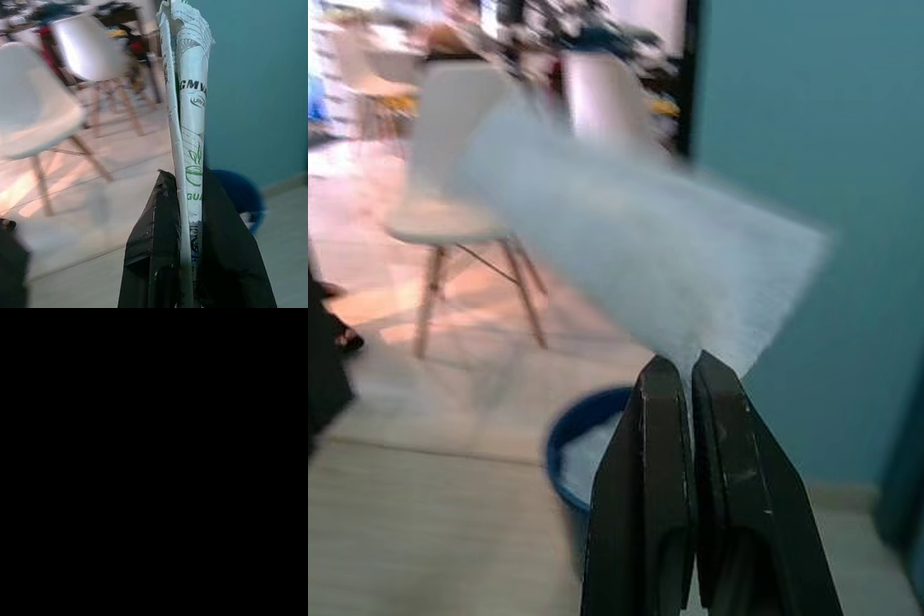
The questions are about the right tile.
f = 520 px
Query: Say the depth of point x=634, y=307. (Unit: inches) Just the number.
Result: 4.7
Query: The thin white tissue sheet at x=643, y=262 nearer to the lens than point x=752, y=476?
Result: no
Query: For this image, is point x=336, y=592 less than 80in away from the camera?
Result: yes
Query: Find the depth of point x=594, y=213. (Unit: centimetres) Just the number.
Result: 13.0
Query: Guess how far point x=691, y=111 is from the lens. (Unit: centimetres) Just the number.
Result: 70.7
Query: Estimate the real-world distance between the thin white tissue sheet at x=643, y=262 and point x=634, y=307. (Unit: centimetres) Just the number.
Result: 1.1
